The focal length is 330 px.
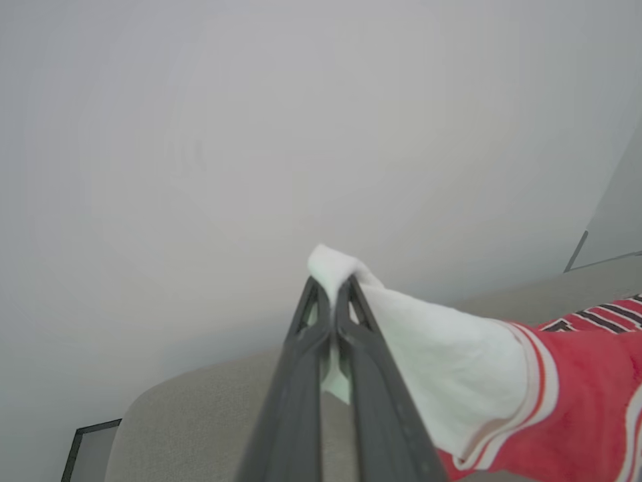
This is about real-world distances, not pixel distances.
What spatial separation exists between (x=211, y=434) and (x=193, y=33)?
51.9cm

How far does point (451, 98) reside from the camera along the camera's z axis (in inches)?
18.04

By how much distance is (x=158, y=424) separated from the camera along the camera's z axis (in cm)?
49.8

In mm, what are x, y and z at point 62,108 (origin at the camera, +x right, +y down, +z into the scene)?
(-306, -157, 388)

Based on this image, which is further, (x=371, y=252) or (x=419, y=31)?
(x=371, y=252)

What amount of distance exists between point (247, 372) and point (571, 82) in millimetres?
678

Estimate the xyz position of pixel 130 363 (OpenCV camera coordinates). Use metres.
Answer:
(-0.386, 0.248, 0.684)

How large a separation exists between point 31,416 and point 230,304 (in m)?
0.375

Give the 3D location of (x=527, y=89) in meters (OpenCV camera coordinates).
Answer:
(0.307, -0.226, 0.468)

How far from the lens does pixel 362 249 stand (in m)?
0.605

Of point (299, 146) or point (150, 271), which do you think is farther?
point (150, 271)

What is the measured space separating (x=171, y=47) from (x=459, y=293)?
2.281ft

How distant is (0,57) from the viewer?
346 mm

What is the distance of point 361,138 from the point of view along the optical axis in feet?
1.553

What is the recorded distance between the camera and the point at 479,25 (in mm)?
407

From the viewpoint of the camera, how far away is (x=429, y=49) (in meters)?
0.416

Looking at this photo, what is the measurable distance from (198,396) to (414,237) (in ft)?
1.477

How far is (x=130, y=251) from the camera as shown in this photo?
0.525 meters

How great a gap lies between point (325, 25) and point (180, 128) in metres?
0.219

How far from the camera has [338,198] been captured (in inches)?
20.87

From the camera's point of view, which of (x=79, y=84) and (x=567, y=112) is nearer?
(x=79, y=84)
